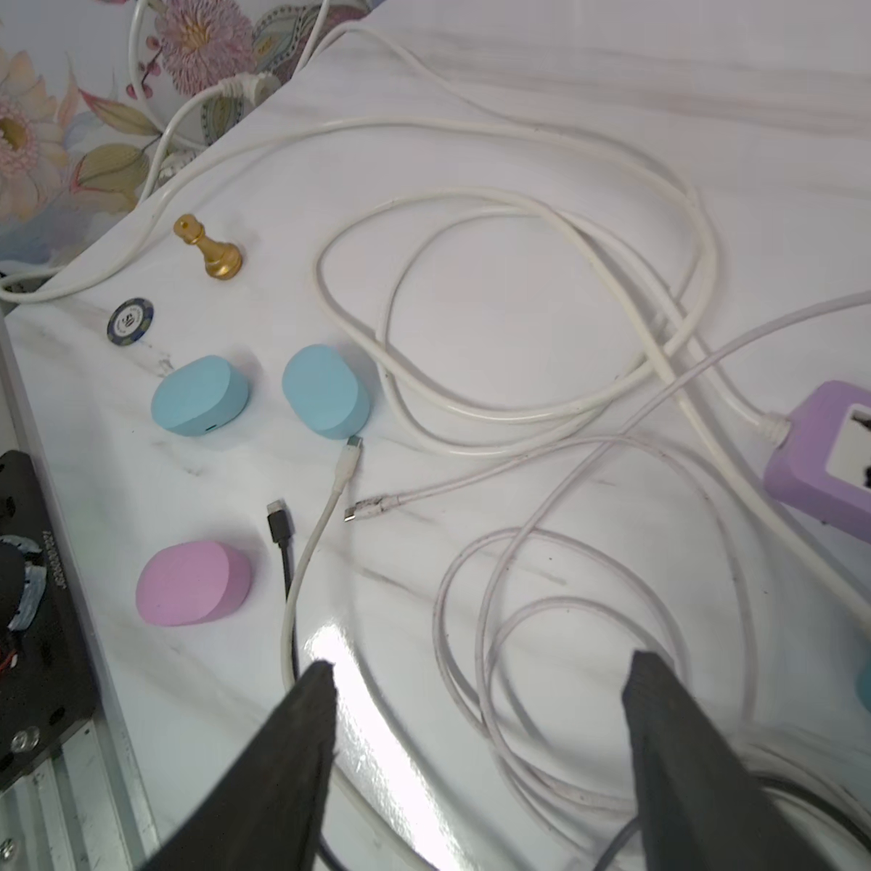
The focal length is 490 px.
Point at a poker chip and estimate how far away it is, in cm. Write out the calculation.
Position in the image: (131, 319)
Edge pixels: (111, 340), (149, 302)
Size in the image = √((149 − 111)² + (340 − 302)²) = 54 px
Physical size ≈ 4.0 cm
Distance = focal length × physical size / size in the image = 490 × 4.0 / 54 = 36.3 cm
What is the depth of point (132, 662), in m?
0.282
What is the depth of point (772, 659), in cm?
20.8
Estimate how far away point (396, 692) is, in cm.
24.1
